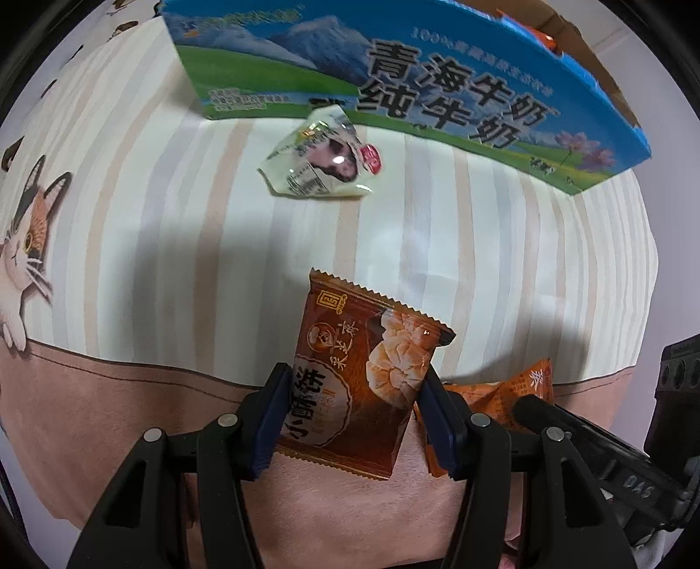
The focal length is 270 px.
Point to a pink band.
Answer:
[109,429]

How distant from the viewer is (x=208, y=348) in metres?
0.17

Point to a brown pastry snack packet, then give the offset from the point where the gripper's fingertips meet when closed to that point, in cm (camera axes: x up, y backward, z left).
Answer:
(362, 372), offset (0.5, 2.7, -0.5)

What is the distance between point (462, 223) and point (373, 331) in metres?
0.14

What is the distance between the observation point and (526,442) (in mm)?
64

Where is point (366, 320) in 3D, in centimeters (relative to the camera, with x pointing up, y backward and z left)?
(-0.9, -10.3, -0.6)

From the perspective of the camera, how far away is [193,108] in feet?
0.54

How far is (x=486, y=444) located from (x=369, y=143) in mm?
205

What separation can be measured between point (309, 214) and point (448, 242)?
105mm

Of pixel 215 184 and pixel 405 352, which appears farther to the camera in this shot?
pixel 215 184

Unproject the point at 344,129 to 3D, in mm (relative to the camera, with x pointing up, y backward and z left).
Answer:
(125, -173, 4)

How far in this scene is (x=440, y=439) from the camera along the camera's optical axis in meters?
0.08

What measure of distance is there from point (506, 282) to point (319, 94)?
209mm

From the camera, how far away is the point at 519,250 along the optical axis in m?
0.20

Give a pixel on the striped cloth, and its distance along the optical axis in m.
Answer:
(437,244), 0.192 m

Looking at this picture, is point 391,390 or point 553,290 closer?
point 391,390

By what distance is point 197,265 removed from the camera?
0.17 meters

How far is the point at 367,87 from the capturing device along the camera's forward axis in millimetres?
145

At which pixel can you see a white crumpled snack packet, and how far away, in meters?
[319,161], 0.172 meters

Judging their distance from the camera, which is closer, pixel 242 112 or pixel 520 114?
pixel 520 114

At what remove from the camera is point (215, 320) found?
173mm
